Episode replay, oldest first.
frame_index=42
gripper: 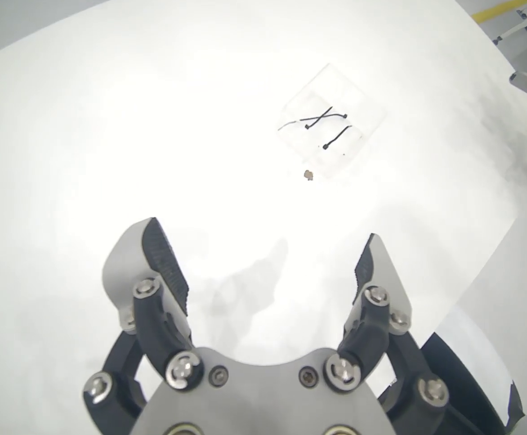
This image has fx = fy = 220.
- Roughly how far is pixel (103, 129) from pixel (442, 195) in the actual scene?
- roughly 43.2 cm
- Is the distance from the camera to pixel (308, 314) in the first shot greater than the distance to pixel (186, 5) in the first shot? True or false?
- false
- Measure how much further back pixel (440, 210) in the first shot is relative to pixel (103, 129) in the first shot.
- roughly 5.4 cm
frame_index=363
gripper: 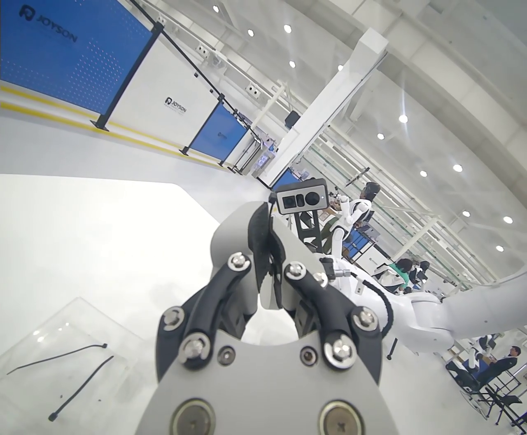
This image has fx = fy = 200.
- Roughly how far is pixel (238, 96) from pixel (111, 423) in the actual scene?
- roughly 600.2 cm
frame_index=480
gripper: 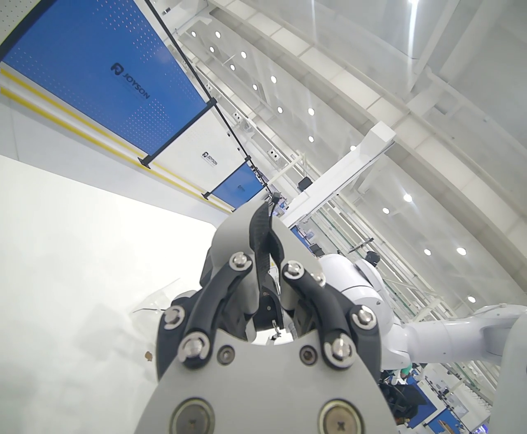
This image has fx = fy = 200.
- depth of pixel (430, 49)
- roughly 248.3 cm
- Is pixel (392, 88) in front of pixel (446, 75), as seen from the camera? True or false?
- false
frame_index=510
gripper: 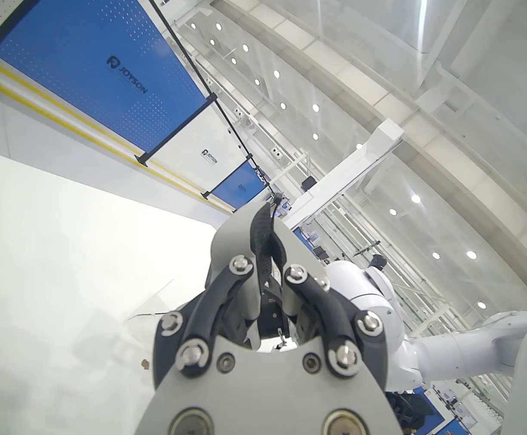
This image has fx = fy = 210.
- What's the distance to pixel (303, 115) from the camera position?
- roughly 556.1 cm
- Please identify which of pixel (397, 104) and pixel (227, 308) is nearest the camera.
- pixel (227, 308)
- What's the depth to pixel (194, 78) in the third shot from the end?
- roughly 251.6 cm
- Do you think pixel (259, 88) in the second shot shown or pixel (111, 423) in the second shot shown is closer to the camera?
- pixel (111, 423) in the second shot shown
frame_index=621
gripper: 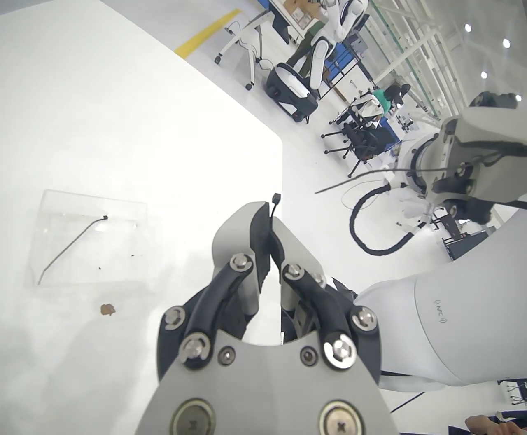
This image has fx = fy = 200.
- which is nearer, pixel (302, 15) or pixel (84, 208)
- pixel (84, 208)
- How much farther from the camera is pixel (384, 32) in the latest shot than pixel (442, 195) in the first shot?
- 390.9 cm
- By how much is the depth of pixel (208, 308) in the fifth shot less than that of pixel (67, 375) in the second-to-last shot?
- 12.0 cm
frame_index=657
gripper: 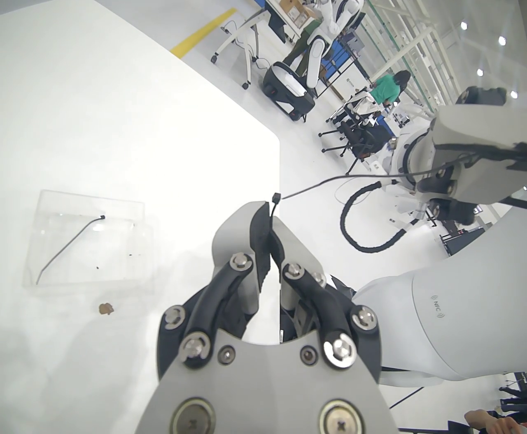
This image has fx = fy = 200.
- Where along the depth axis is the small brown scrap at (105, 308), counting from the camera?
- roughly 19.9 cm
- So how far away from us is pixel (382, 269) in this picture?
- roughly 240.2 cm
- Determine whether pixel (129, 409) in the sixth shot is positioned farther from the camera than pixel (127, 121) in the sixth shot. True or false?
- false
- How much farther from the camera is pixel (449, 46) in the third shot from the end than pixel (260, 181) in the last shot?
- 189.5 cm
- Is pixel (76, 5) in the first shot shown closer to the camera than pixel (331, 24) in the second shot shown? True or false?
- true
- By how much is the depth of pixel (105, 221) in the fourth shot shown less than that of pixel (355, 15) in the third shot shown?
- 261.3 cm
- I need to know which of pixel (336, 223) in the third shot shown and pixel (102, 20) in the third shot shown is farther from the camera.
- pixel (336, 223) in the third shot shown
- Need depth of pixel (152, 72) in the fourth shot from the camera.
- roughly 162.0 cm
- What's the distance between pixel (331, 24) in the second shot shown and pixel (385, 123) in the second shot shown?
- roughly 240.9 cm
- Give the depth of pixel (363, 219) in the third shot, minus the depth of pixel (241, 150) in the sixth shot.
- 539.5 cm
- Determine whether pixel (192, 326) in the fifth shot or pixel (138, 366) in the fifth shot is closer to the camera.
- pixel (192, 326) in the fifth shot
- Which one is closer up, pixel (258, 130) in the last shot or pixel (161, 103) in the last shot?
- pixel (161, 103) in the last shot
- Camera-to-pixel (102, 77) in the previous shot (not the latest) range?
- roughly 30.8 cm
